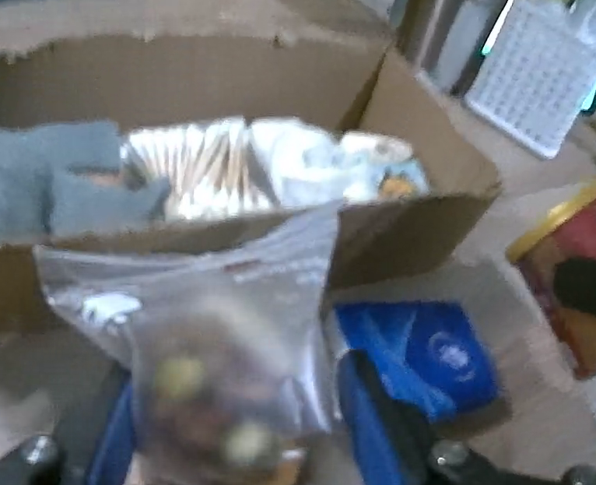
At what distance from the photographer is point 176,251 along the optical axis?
0.153 m

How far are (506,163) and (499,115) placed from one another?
0.053m

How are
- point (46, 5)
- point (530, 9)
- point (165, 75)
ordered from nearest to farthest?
point (165, 75) < point (530, 9) < point (46, 5)

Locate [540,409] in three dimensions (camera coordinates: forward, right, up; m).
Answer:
(0.214, 0.128, -0.085)

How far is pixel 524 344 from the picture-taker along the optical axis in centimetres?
24.0

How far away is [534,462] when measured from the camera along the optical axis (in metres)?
0.193

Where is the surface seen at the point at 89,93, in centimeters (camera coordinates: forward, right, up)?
(21.6, -10.3, 7.6)

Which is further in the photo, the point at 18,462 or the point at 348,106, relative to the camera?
the point at 348,106

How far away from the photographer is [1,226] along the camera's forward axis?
0.484 ft

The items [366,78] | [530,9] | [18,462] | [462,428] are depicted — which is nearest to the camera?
[18,462]

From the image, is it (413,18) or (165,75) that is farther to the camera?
(413,18)

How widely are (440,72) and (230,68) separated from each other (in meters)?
0.229

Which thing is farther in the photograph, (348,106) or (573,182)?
(573,182)

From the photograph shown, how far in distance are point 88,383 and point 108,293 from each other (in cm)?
7.7

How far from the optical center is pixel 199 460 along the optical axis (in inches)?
3.92

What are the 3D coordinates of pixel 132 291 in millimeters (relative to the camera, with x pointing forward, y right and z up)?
(109, -39, -12)

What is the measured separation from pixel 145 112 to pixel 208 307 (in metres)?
0.167

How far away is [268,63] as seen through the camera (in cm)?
25.0

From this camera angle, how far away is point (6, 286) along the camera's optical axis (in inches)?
5.38

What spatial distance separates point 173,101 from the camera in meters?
0.242

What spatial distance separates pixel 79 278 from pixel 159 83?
0.505 ft

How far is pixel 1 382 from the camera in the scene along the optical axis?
0.150 m

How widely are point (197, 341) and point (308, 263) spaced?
34 mm
